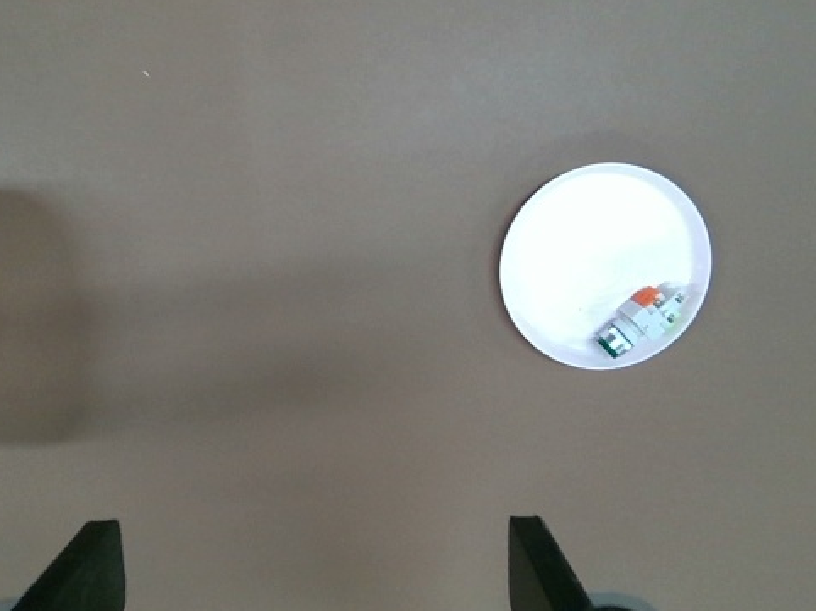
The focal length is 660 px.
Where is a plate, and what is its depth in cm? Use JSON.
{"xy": [610, 229], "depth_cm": 58.3}
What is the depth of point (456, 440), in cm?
63.2
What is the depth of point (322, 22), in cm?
56.7
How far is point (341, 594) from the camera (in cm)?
67.0
